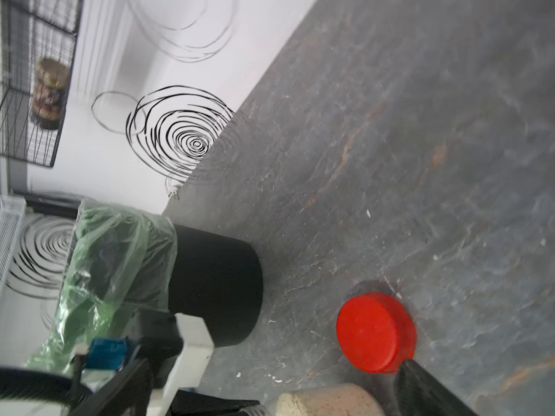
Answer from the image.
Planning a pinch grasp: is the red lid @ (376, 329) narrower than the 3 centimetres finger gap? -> no
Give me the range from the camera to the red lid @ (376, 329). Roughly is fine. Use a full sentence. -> The depth of the red lid @ (376, 329) is 24 centimetres.
